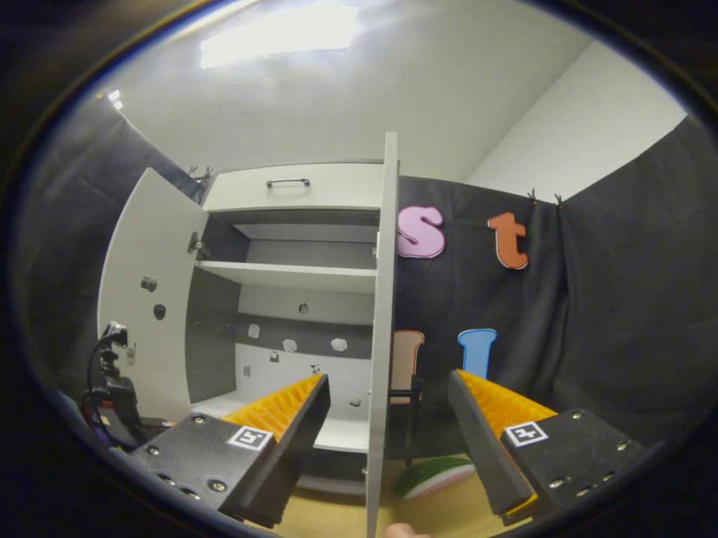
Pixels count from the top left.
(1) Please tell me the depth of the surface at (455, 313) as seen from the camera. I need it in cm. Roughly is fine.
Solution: 77
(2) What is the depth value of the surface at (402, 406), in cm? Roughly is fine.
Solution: 71
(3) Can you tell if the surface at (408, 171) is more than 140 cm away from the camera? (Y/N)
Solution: Y
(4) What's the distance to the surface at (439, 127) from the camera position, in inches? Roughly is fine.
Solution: 53
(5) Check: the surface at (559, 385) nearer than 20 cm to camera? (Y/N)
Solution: N
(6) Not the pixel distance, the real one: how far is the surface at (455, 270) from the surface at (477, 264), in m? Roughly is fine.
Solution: 0.09
